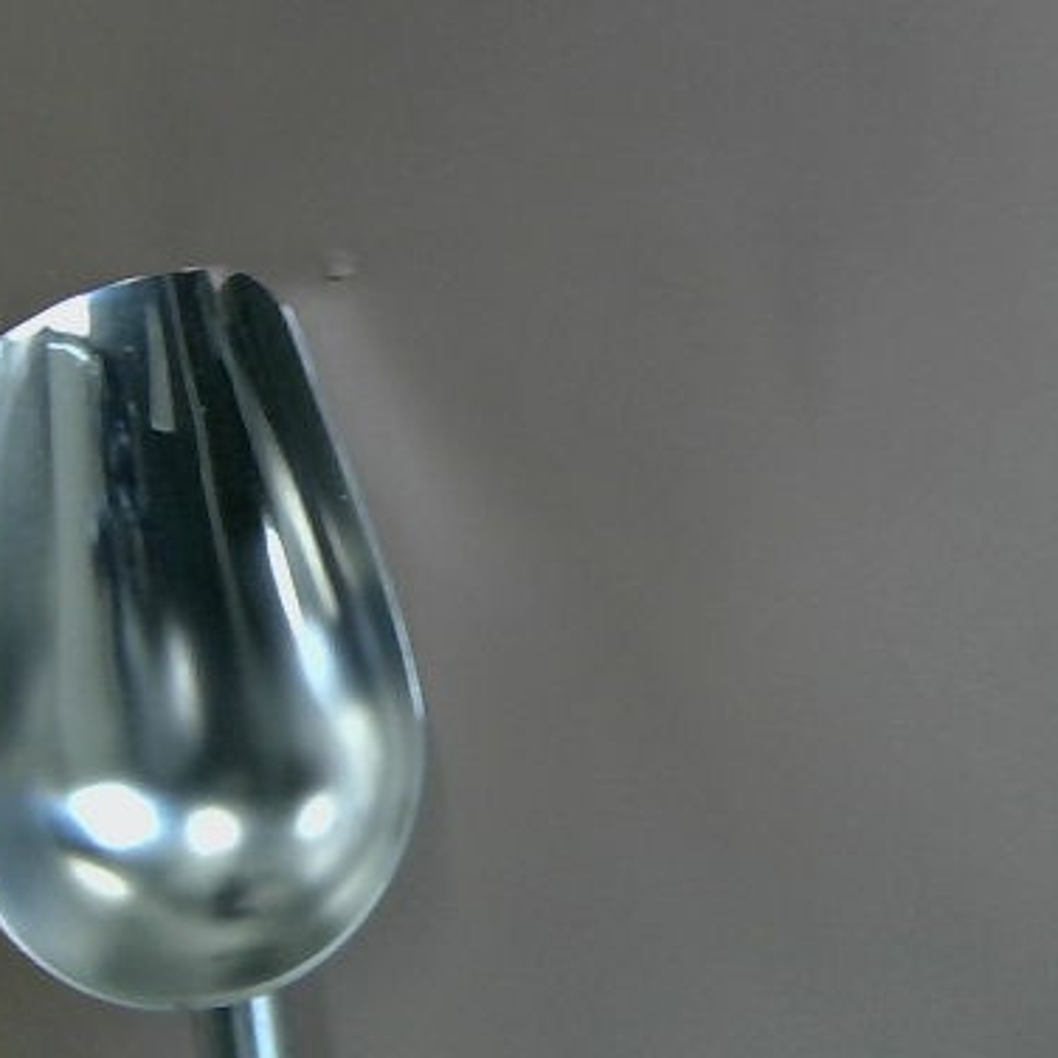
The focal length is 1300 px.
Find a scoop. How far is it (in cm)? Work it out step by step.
Position in the image: (184, 718)
Edge pixels: (185, 271), (185, 1005)
Size in the image = 1005 - 271 = 734 px
Physical size ≈ 16.1 cm
Distance = focal length × physical size / size in the image = 1300 × 16.1 / 734 = 28.5 cm
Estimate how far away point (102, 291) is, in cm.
28.8
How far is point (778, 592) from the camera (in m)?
0.292
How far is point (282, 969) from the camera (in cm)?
29.0
